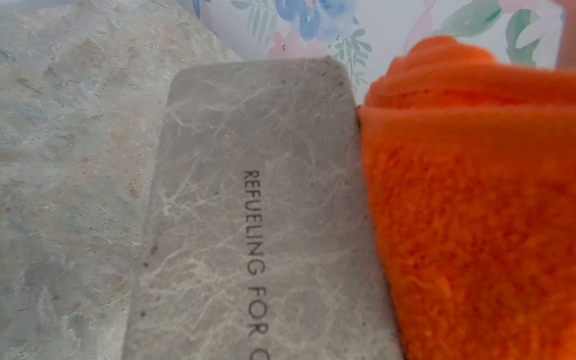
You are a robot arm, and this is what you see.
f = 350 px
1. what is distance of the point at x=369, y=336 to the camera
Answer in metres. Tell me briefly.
Somewhere near 0.078 meters.
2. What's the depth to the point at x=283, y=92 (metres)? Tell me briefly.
0.128 meters or so.
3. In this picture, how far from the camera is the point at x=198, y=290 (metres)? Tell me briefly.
Depth: 0.084 meters.
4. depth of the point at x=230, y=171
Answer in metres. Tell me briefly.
Roughly 0.107 meters from the viewpoint.
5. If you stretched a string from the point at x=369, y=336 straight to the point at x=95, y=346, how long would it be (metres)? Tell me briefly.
0.281 meters
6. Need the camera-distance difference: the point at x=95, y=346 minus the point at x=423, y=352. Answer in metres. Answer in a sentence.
The point at x=95, y=346 sits 0.192 meters further back.
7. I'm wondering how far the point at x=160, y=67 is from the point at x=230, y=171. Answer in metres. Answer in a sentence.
My estimate is 0.499 meters.
